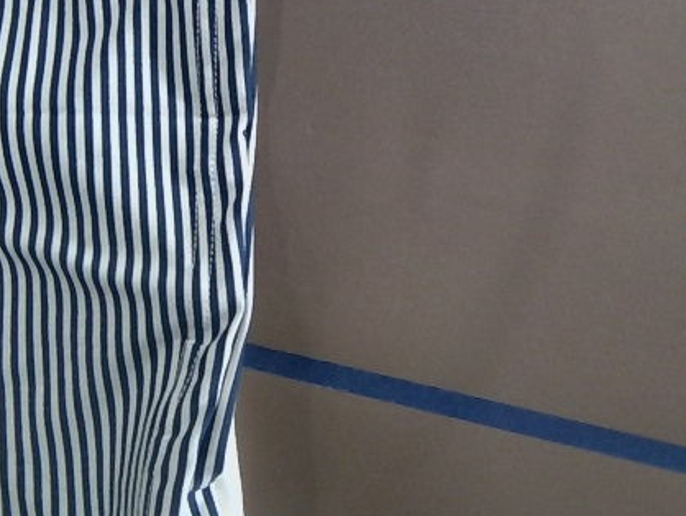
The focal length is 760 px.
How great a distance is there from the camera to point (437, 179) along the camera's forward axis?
0.287m

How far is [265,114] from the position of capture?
0.936 ft

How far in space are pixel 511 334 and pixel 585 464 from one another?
55 millimetres

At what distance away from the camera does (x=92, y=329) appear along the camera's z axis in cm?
28.5

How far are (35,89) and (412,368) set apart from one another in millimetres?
178

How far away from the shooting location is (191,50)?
0.917ft

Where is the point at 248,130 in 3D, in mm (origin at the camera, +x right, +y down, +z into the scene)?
(-36, -48, 284)

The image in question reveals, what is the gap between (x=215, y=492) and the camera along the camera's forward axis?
278mm

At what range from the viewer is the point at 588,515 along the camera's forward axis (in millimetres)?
295

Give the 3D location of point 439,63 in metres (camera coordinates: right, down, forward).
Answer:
(0.036, -0.073, 0.285)

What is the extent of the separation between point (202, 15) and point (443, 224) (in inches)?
4.73

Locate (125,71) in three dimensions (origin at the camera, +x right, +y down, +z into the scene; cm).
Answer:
(-8.2, -7.0, 27.9)

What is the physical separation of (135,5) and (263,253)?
106 mm

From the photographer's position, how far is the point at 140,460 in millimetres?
279

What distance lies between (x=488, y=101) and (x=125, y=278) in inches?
5.96

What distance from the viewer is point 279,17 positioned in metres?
0.283

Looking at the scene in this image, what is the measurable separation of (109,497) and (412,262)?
0.145 meters

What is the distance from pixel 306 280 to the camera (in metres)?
0.289
